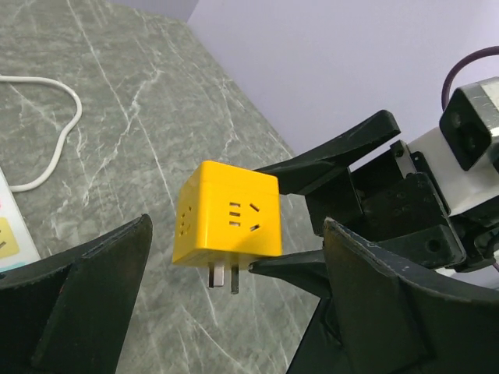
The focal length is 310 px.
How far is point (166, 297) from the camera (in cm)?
33.2
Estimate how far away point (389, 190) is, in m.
0.213
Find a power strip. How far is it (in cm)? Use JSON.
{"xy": [18, 249], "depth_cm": 23.9}
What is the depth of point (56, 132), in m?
0.364
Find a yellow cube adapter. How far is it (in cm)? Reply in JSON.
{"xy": [228, 227], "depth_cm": 18.4}
